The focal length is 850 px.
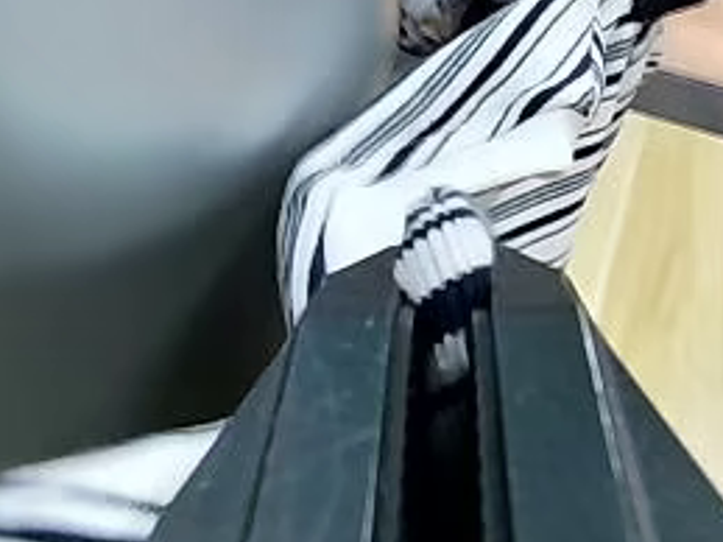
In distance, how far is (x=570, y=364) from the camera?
7.0 centimetres

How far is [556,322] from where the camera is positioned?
74 millimetres

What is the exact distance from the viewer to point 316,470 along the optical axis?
64 millimetres

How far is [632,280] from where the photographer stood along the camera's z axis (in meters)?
0.55

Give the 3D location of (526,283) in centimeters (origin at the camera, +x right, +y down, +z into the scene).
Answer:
(1.6, 0.1, 8.0)

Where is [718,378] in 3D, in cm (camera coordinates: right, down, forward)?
(20.9, 6.3, 48.0)

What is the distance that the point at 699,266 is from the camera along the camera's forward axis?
569mm

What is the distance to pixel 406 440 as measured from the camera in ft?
0.22

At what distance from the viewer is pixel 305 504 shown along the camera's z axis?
6.3cm

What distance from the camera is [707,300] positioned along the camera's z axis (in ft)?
1.77

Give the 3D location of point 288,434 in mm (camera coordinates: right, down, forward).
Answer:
(-5, 13, 68)

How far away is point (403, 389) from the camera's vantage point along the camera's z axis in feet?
0.22
